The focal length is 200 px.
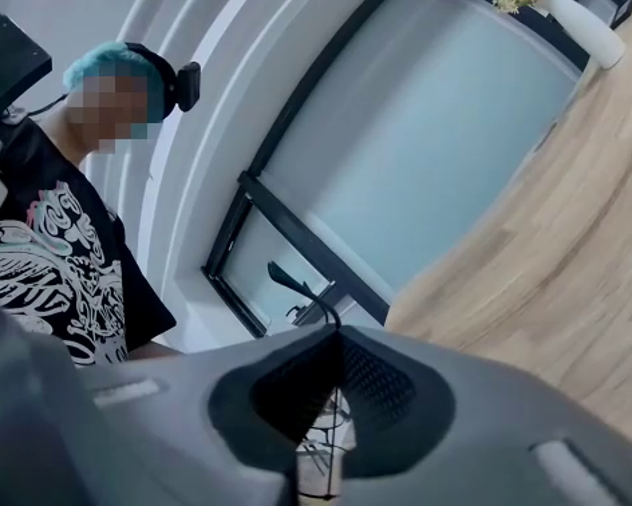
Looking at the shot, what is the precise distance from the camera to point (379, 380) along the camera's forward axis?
76 mm

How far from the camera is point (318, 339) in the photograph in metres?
0.10

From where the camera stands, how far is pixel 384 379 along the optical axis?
0.240ft

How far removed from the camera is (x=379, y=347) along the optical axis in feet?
0.27

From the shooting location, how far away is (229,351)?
83 mm

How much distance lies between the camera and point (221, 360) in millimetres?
74

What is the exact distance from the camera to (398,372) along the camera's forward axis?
0.216ft

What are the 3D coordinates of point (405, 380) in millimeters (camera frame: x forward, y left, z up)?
(62, -30, -46)

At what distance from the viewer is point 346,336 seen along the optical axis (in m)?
0.10

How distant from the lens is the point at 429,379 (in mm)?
58
